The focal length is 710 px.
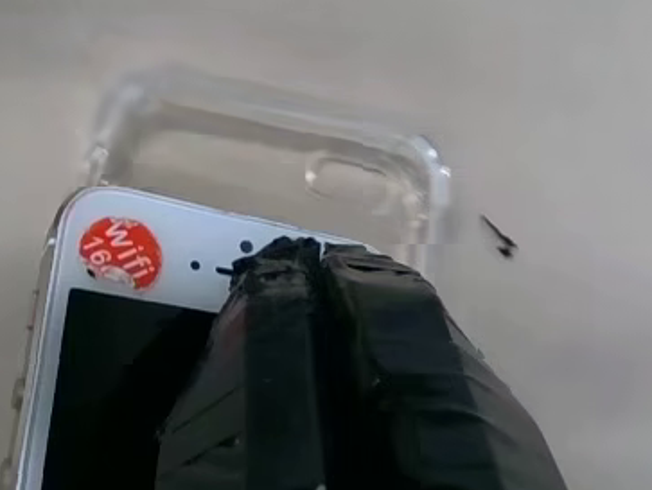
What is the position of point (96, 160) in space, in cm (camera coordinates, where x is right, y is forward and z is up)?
(-3.3, 9.7, 1.2)

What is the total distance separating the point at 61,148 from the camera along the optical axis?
0.313ft

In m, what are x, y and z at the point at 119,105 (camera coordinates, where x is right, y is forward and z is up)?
(-0.030, 0.100, 0.020)

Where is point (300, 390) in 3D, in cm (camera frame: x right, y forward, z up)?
(-0.2, 6.4, -1.3)

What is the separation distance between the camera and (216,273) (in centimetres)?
10.2

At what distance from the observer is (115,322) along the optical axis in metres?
0.09

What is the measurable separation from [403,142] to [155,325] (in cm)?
5.1

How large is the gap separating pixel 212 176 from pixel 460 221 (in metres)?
0.04

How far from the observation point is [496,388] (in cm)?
6.7

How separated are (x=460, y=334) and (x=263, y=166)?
0.05 m

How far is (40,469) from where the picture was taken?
0.09m

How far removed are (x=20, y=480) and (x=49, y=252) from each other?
0.100ft

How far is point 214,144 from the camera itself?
0.10 metres

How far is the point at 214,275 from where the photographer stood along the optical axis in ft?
0.33

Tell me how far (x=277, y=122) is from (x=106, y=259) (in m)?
0.04

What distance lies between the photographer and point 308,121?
11.2 centimetres

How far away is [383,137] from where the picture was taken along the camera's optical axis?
0.386 ft

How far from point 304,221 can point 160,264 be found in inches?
1.04
